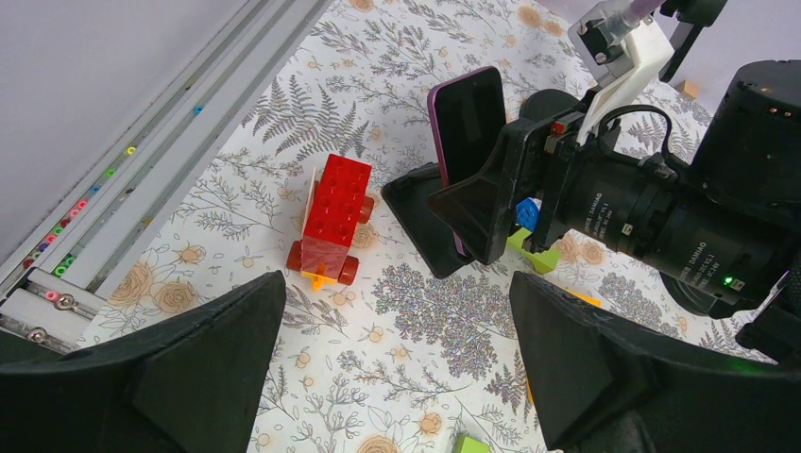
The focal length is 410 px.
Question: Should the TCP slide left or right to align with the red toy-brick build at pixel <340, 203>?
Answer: left

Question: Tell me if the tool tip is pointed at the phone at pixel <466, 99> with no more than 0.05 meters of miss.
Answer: no

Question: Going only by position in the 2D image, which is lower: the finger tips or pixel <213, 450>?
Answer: pixel <213, 450>

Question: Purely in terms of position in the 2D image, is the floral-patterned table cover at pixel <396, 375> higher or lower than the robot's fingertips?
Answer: lower

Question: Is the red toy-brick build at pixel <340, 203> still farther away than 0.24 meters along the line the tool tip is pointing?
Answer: no

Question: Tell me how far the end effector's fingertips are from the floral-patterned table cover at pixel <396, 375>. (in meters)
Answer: 0.250

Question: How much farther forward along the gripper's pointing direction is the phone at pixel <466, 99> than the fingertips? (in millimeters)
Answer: 187

